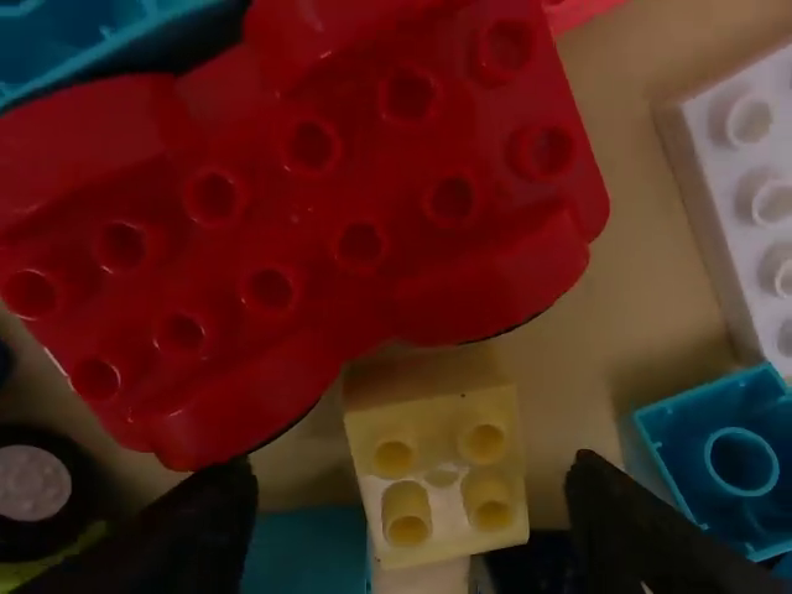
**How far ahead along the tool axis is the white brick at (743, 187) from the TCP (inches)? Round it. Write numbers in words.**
One inch

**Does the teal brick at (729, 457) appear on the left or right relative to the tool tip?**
Right

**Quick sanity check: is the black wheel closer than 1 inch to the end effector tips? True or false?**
False

